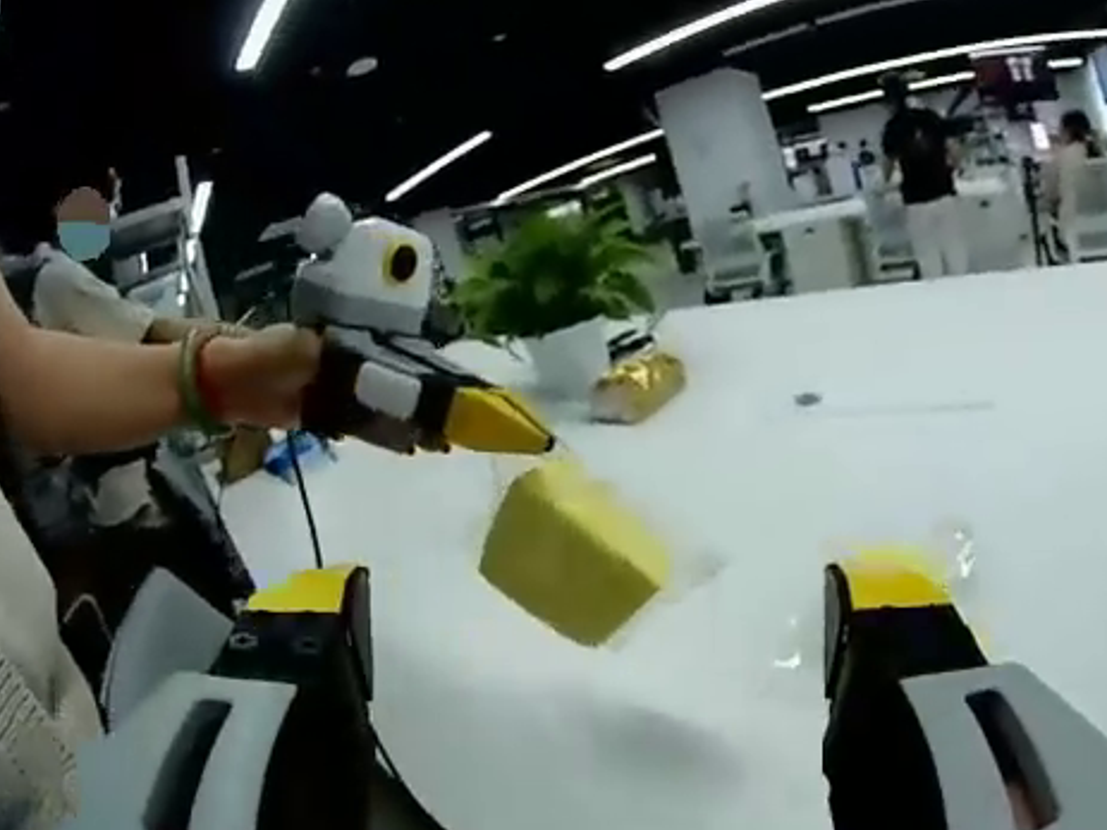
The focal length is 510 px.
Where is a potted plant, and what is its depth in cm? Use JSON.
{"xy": [548, 288], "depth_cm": 83.6}
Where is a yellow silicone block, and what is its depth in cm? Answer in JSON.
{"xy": [563, 551], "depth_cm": 22.7}
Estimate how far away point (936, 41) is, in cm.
396.9
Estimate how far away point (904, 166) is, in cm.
231.6
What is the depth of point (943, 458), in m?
0.390
